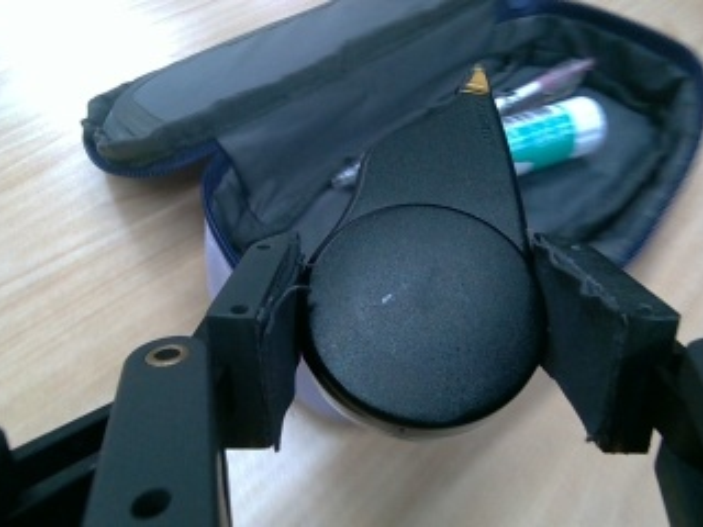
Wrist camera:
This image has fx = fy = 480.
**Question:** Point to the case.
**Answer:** <365, 75>

